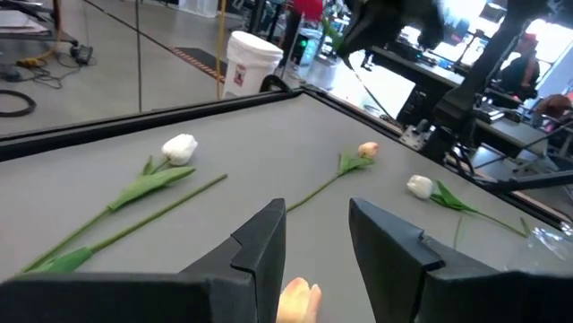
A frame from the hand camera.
Which is farther out, the surface at (110, 106) or the surface at (285, 103)? Answer in a sentence.
It's the surface at (110, 106).
nearer the camera? the surface at (502, 268) or the surface at (93, 152)
Answer in a sentence.
That would be the surface at (93, 152).
How far does the surface at (502, 268) sit from the surface at (351, 250)? Tell me briefly.
About 252 mm apart.
how far away is the surface at (351, 250) from the camera in this shot
Tell me briefly.
Roughly 343 mm from the viewpoint.
Please estimate how far the surface at (285, 103) lies from the surface at (300, 276). Answer in a sentence.
That's roughly 466 mm.
Let me know the depth of the surface at (398, 227). Answer in a sentence.
The depth is 78 mm.
